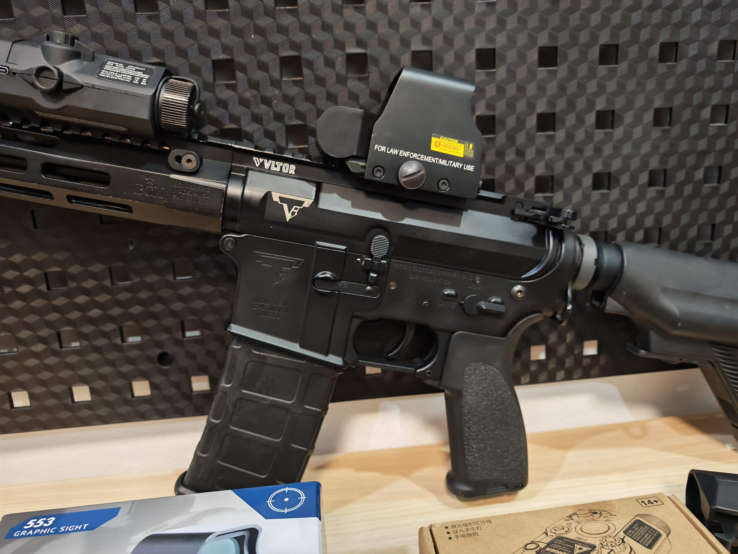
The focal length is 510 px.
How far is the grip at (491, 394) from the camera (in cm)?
32.6
